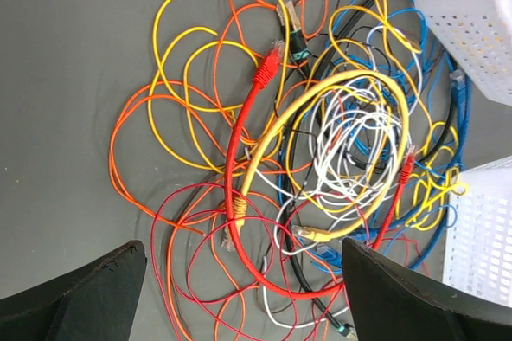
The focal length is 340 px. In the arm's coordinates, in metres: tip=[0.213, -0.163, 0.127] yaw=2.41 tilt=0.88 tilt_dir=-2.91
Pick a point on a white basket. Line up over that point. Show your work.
White basket: pixel (472, 25)
Going straight down, the gripper lands at: (156, 208)
Offset right in the image ~ 0.261 m
Offset up in the image ~ 0.143 m
Image right, in the arm's axes = (cos(yaw), sin(yaw)) = (cos(2.41), sin(2.41)) = (-0.744, 0.668)
Image up, in the arm's axes = (-sin(yaw), cos(yaw)) = (-0.668, -0.744)
Move = offset right * image right + offset up * image up = 0.261 * (-0.744, 0.668) + 0.143 * (-0.668, -0.744) = (-0.290, 0.068) m
Goal = tip + move = (0.213, -0.163) + (-0.290, 0.068) = (-0.077, -0.095) m
Distance to move = sqrt((-0.290)**2 + 0.068**2) = 0.298 m
Already lined up (within 0.02 m)? 0.298 >= 0.02, so no
